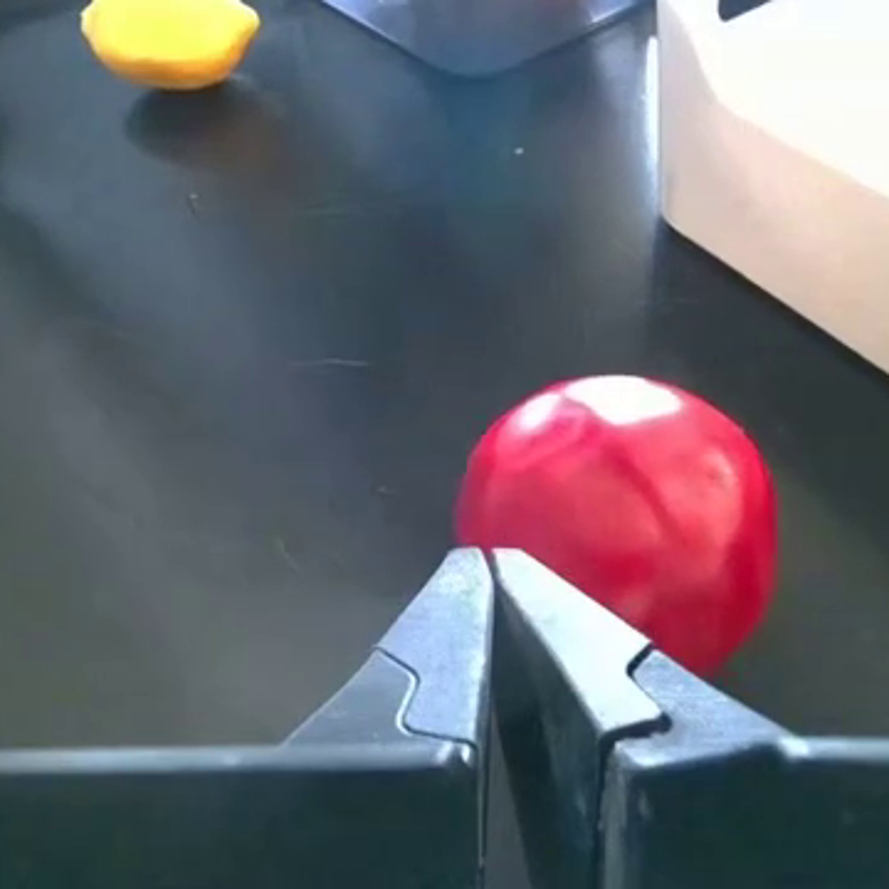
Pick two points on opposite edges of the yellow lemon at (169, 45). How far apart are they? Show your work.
Actual size ≈ 7.0 cm
Edges: (90, 45), (245, 45)
Size in the image = 245 − 90 = 155 px
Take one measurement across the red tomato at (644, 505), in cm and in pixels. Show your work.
Actual size ≈ 6.4 cm
Edges: (497, 425), (774, 577)
Size in the image = √((774 − 497)² + (577 − 425)²) = 316 px
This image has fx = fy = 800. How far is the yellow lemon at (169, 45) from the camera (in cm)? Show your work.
Depth = focal length × actual size / size in the image = 800 × 7.0 / 155 = 36.1 cm
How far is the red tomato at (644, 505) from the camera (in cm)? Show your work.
Depth = focal length × actual size / size in the image = 800 × 6.4 / 316 = 16.2 cm
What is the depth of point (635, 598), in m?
0.15
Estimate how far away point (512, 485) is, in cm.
16.1
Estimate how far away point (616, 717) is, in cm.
6.2
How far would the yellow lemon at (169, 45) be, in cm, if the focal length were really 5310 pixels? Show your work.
Depth = focal length × actual size / size in the image = 5310 × 7.0 / 155 = 239.8 cm
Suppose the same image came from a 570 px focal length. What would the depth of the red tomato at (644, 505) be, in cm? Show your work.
Depth = focal length × actual size / size in the image = 570 × 6.4 / 316 = 11.5 cm
